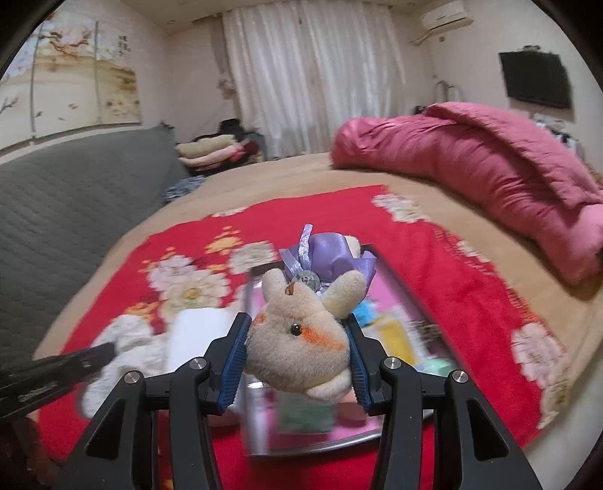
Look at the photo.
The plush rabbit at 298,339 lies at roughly 9 cm from the camera.
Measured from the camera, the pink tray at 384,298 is 33 cm away.
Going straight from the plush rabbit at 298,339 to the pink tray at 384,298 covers 27 cm.
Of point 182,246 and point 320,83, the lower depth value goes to point 182,246.
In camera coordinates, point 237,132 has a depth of 226 cm.
